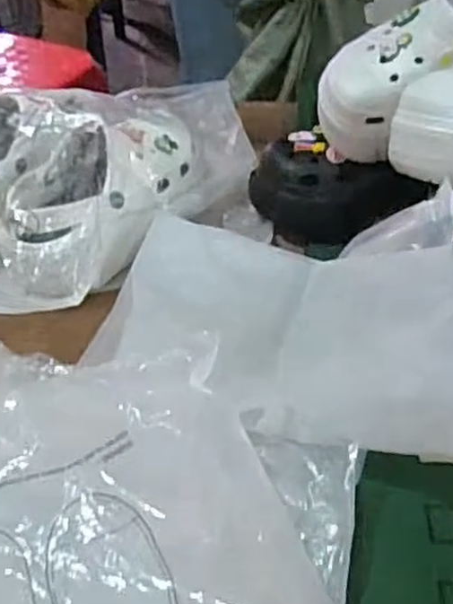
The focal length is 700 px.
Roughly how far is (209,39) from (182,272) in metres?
0.907

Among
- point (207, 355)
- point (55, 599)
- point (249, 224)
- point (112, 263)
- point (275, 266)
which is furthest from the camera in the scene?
point (249, 224)

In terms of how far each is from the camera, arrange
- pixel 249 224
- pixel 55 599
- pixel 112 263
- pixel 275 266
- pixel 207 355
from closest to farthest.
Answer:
pixel 55 599, pixel 207 355, pixel 275 266, pixel 112 263, pixel 249 224

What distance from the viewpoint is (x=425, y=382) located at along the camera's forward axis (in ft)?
1.565

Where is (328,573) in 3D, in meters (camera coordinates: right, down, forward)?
(0.064, 0.169, 0.425)

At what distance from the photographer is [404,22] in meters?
0.645

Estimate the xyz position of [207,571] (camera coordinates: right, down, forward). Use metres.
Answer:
(-0.011, 0.170, 0.439)

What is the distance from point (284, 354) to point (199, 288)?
0.336 feet

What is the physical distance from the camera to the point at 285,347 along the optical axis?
0.567m

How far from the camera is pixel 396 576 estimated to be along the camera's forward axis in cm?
45.2

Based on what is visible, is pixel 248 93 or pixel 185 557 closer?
pixel 185 557

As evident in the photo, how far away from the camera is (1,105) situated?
2.371 ft

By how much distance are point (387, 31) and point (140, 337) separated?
1.178 feet

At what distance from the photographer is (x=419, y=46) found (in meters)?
0.623

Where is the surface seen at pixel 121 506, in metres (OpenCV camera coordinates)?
(-0.069, 0.136, 0.468)

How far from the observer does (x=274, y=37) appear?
106.6cm

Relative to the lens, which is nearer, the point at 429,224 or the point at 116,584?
the point at 116,584

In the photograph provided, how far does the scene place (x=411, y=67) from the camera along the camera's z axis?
61.9 cm

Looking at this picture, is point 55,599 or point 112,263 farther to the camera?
point 112,263

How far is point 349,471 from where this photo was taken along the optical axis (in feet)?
1.549

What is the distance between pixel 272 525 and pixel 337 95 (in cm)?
39.0

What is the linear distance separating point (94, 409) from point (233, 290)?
17.1 centimetres

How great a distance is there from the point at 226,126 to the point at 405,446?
0.555m
